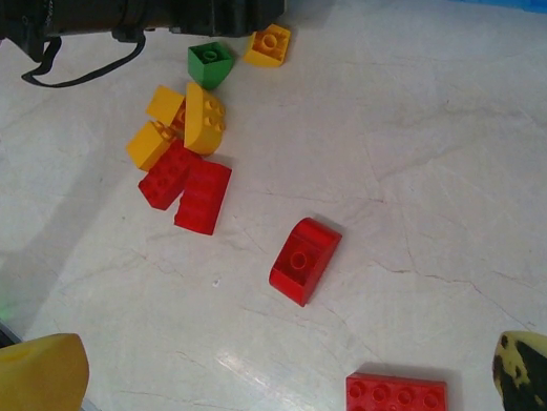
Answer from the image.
est. distance the orange brick @ (269, 45) to the white table @ (456, 157): 19 centimeters
est. distance the spot at pixel (121, 279) to the spot at pixel (533, 139): 38 centimeters
est. distance the spot at pixel (80, 116) to the spot at pixel (512, 261): 48 centimeters
est. distance the spot at pixel (463, 130) to the spot at pixel (310, 138): 12 centimeters
the spot at pixel (463, 130) compared to the orange brick @ (269, 45), nearer: the spot at pixel (463, 130)
depth excess of the spot at pixel (80, 116) over the spot at pixel (121, 279): 8 centimeters
sensor-to-white table @ (456, 157) distance: 29 centimeters
